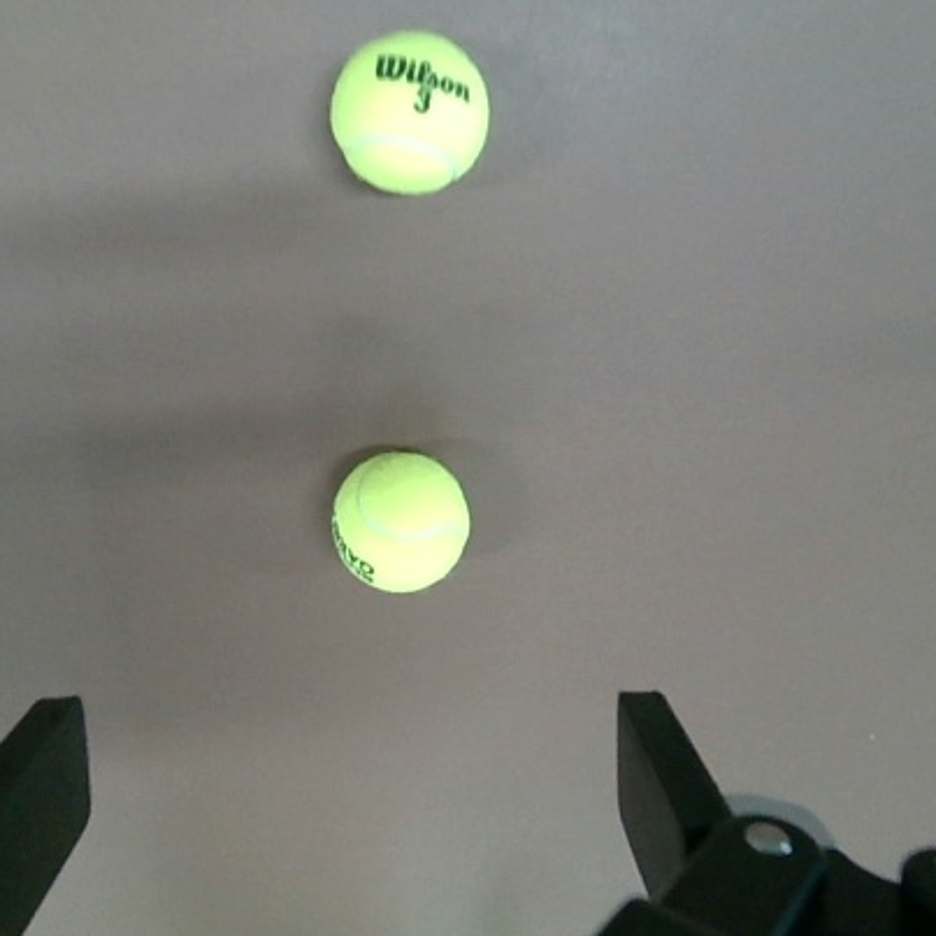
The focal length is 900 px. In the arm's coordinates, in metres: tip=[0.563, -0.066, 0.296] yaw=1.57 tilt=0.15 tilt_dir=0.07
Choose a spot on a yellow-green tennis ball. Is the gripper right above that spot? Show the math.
Yellow-green tennis ball: at (409, 112)
Where the gripper would land: (378, 344)
Gap right in the image ≈ 0.016 m
Gap up in the image ≈ 0.109 m
Image right, in the arm's axes = (cos(yaw), sin(yaw)) = (cos(1.57), sin(1.57)) = (0.001, 1.000)
Image up, in the arm's axes = (-sin(yaw), cos(yaw)) = (-1.000, 0.001)
Move = gap right * image right + gap up * image up = 0.016 * (0.001, 1.000) + 0.109 * (-1.000, 0.001) = (-0.109, 0.016) m
New position = tip + move = (0.563, -0.066) + (-0.109, 0.016) = (0.454, -0.050) m
Length of the move = sqrt((-0.109)^2 + 0.016^2) = 0.110 m
Lined up (within 0.02 m)? 0.110 >= 0.02, so no
